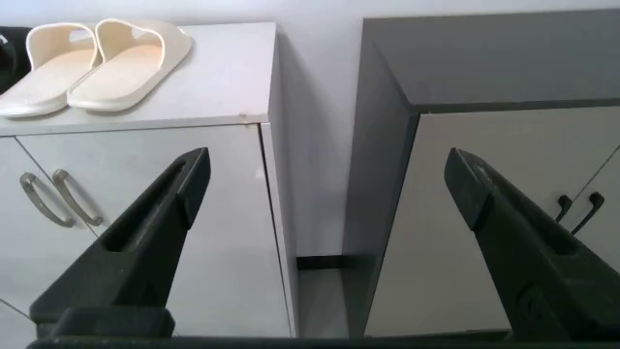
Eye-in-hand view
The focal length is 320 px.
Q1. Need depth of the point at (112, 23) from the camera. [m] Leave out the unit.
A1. 0.408

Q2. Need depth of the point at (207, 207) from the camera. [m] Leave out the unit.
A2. 0.413

